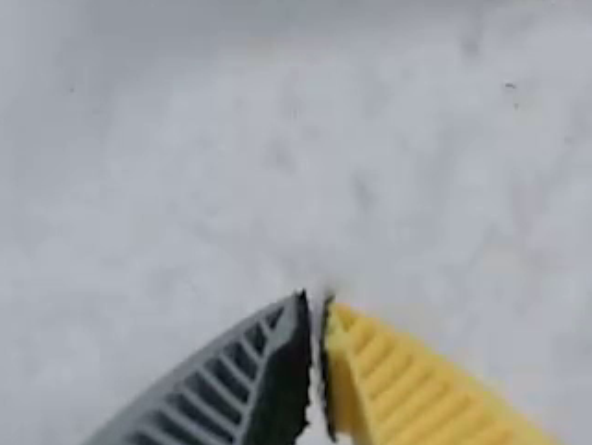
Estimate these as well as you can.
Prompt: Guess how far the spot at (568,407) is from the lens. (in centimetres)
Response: roughly 17.6 centimetres

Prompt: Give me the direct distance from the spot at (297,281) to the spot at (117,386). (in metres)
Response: roughly 0.052 metres

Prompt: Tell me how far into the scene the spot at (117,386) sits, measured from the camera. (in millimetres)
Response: roughly 217 millimetres

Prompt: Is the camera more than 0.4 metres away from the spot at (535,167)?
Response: no

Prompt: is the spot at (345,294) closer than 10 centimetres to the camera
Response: no

